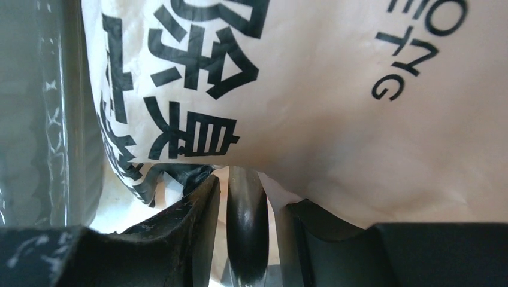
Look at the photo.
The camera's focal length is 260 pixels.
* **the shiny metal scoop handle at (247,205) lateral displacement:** right by 0.1 centimeters
